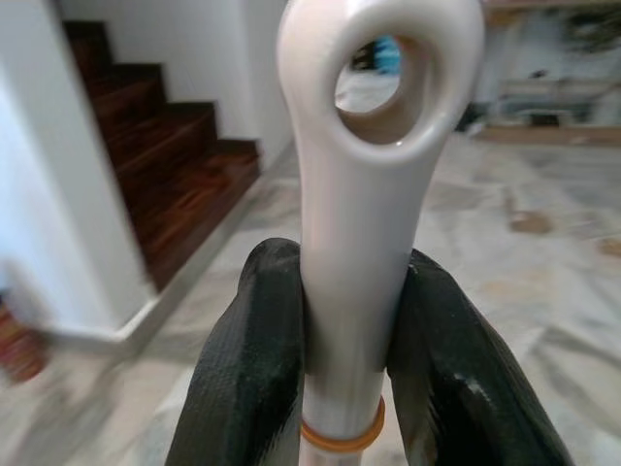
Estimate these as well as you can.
Depth estimate for the surface at (119, 404), please. Tell me briefly.
It's roughly 35.3 inches from the lens.
Depth estimate for the cream broom handle at (361, 244), please. Tell me briefly.
It's roughly 2.6 inches from the lens.
Depth estimate for the surface at (26, 158), please. Tell me briefly.
It's roughly 30.8 inches from the lens.
